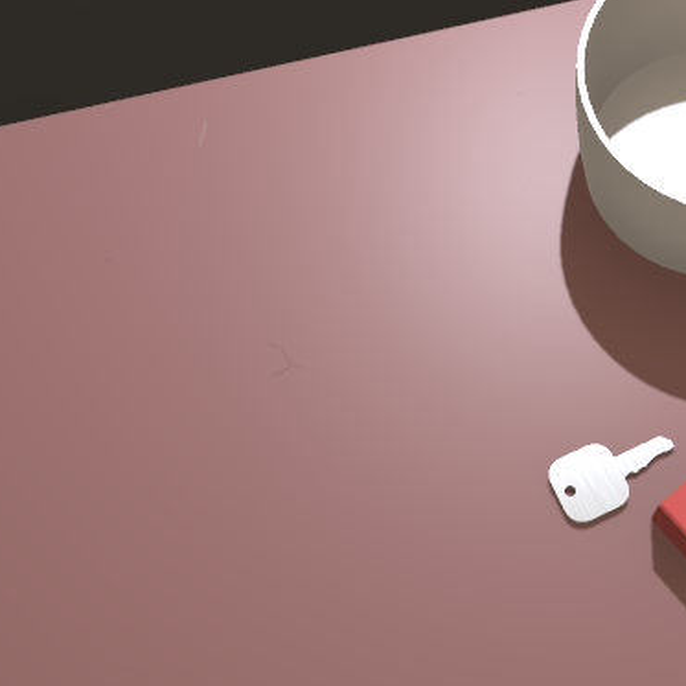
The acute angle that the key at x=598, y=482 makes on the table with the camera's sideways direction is 23°.
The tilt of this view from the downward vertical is 22°.
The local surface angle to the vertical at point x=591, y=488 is 90°.
